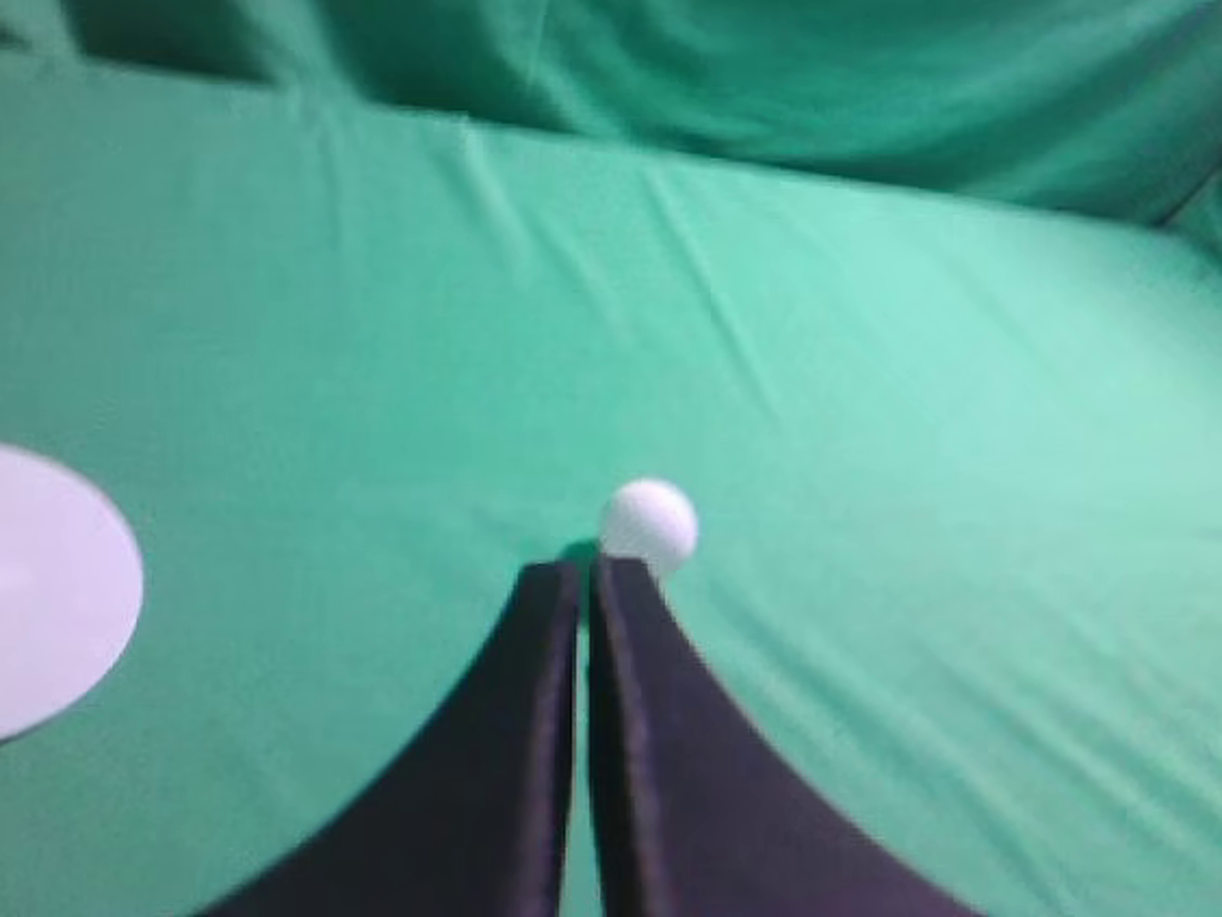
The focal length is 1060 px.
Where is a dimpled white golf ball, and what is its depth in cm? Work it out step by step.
Location: (651, 517)
Edge pixels: (608, 505), (695, 544)
Size in pixels = sqrt((695 - 608)^2 + (544 - 505)^2) = 95 px
True size: about 3.7 cm
Depth = focal length * true size / size in pixels = 1060 * 3.7 / 95 = 41.3 cm
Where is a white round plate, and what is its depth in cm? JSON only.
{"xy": [11, 569], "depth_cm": 35.4}
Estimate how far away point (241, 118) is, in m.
0.644
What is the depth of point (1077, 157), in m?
0.889
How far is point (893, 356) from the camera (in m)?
0.642
